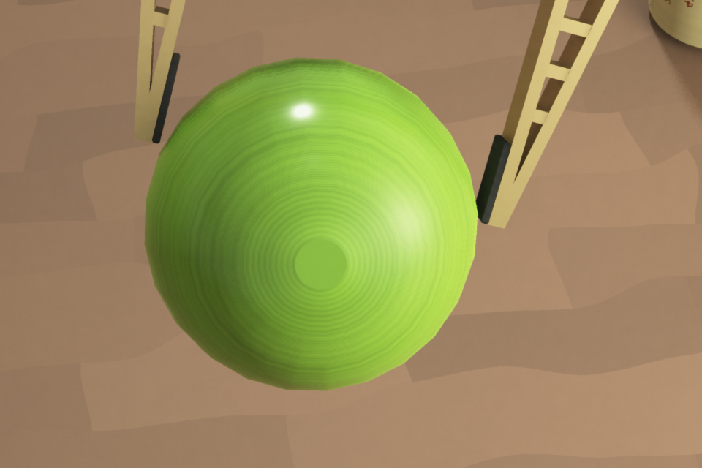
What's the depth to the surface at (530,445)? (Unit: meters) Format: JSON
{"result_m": 0.599}

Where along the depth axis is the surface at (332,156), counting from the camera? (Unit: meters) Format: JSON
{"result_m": 0.341}

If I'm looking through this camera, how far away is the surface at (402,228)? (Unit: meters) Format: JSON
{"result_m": 0.344}

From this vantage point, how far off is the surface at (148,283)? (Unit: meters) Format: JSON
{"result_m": 0.662}

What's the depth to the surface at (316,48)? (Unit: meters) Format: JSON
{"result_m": 0.756}

